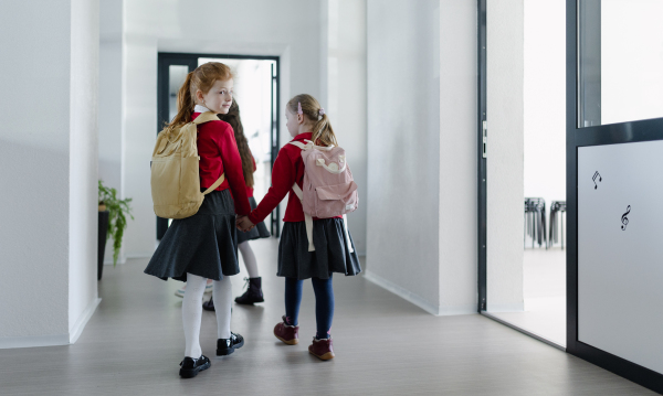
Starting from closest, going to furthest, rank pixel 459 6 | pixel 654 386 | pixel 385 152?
pixel 654 386, pixel 459 6, pixel 385 152

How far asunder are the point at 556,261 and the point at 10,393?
468cm

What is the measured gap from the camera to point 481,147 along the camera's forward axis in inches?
117

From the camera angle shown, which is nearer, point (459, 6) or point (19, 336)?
point (19, 336)

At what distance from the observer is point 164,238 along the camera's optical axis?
196 cm

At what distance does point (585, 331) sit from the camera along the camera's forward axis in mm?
2170

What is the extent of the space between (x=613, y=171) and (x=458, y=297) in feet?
3.97

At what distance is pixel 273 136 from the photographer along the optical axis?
657 cm

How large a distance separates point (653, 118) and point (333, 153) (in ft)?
3.86

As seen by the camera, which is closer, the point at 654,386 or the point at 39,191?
the point at 654,386

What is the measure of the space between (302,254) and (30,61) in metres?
1.46

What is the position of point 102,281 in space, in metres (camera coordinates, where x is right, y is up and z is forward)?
(-1.75, -0.64, 3.99)

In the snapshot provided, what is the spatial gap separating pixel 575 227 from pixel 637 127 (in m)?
0.51

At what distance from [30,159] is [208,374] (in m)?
1.23

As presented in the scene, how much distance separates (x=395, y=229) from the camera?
3676 mm

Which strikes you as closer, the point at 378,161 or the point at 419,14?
the point at 419,14

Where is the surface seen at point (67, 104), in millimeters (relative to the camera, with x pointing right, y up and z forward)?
(-1169, 416, 2320)

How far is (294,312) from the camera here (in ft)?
7.74

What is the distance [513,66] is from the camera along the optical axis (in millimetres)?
2977

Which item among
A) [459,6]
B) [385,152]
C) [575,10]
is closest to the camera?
[575,10]

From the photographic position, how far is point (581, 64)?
2217 mm

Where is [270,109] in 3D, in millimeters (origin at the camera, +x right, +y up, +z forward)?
(-785, 1131, 6695)

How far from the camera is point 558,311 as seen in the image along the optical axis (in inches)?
119
